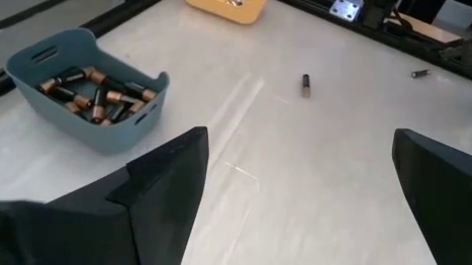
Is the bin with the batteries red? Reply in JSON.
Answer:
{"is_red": false, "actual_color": "blue"}
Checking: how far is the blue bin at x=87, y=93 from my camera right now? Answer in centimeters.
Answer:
around 39.9 cm
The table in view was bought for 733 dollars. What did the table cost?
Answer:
733 dollars
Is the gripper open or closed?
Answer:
It's open
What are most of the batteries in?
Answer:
Most of the batteries are in the bin.
